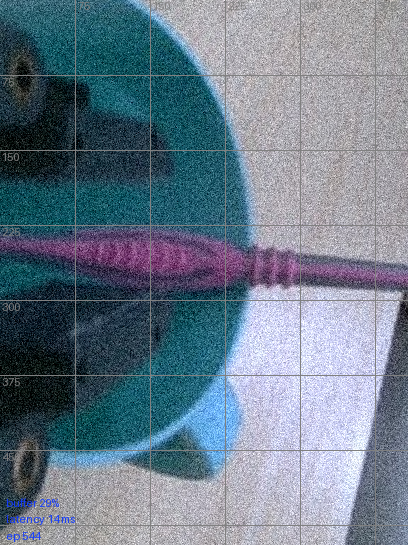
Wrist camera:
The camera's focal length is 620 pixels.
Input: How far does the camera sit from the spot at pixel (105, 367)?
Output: 3.2 inches.
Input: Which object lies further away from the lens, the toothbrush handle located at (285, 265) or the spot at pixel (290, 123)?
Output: The spot at pixel (290, 123).
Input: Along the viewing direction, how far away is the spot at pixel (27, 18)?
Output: 4.4 inches.
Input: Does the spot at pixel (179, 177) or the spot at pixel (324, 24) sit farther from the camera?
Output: The spot at pixel (324, 24).
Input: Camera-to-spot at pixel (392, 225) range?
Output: 17.6 inches.
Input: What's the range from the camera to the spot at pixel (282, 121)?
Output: 13.6 inches.
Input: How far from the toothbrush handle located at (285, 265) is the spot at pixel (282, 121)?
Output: 10.1 inches.
